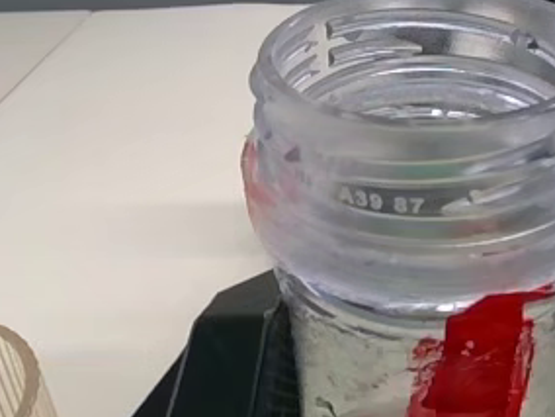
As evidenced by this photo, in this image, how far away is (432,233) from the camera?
2.67 inches

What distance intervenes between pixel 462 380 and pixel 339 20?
40mm

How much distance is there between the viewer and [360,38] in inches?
3.35

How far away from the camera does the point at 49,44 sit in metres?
0.669

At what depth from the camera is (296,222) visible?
0.242ft

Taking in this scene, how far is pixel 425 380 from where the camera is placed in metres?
0.077

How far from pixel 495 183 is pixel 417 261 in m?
0.010

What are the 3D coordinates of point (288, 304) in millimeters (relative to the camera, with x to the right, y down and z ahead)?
(1, 10, 84)

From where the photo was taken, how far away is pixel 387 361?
0.077 meters

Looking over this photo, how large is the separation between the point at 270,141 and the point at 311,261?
0.012 m

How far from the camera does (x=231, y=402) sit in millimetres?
70

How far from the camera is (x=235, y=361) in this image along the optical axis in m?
0.074

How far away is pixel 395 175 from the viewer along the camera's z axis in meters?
0.066

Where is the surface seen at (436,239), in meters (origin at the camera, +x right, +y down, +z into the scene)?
(0.014, 0.003, 0.068)

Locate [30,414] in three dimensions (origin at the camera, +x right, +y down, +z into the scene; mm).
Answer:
(-61, 51, 198)
